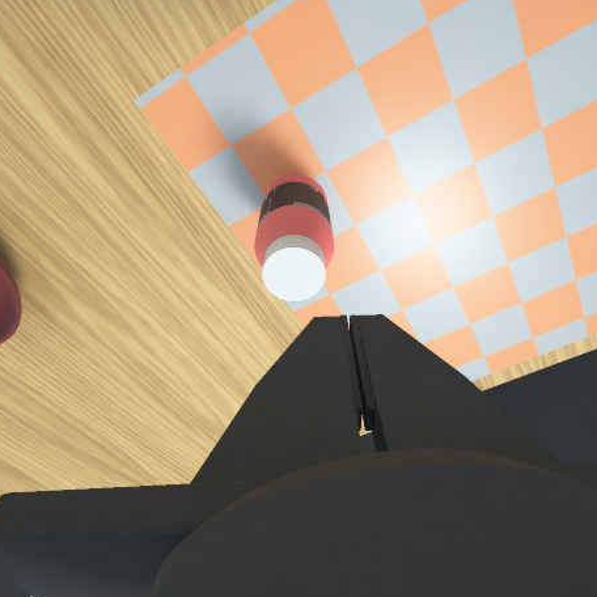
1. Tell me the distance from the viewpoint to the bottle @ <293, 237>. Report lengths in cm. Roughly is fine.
About 18 cm.
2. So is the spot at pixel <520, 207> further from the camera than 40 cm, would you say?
Nope.
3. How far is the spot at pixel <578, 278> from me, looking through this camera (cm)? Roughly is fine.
About 29 cm.
